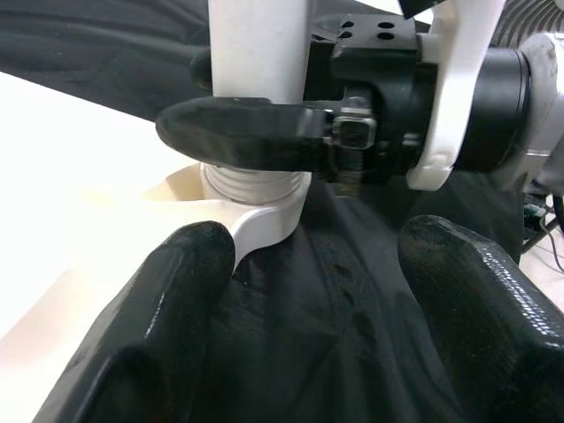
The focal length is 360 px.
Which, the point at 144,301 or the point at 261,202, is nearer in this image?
the point at 144,301

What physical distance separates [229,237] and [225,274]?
11 millimetres

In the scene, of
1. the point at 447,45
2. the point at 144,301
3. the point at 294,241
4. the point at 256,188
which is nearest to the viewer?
the point at 144,301

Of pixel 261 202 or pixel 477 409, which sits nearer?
pixel 477 409

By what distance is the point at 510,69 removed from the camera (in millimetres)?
113

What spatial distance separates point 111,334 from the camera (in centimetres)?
5.7

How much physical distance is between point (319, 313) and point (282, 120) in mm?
109

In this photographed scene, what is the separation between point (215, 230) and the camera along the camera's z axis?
0.304 feet

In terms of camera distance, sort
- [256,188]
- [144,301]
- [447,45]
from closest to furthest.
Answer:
[144,301]
[447,45]
[256,188]

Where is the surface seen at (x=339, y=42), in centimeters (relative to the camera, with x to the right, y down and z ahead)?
(1.9, -5.6, 11.9)

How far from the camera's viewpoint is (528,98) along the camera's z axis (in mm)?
111

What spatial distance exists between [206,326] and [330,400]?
0.108m

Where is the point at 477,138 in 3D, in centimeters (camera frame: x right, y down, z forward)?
(6.4, -2.4, 11.7)

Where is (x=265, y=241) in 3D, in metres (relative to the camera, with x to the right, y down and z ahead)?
(-0.008, 0.015, 0.182)

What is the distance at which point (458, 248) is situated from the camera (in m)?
0.074

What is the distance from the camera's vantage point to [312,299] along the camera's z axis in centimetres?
19.0

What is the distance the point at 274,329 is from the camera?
0.176 meters

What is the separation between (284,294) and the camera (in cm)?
19.0

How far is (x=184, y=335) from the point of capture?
0.064 metres

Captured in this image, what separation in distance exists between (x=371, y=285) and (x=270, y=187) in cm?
8.5

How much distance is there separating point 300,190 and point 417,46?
8.6cm

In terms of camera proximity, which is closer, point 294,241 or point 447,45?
point 447,45

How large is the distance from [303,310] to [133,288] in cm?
13.1
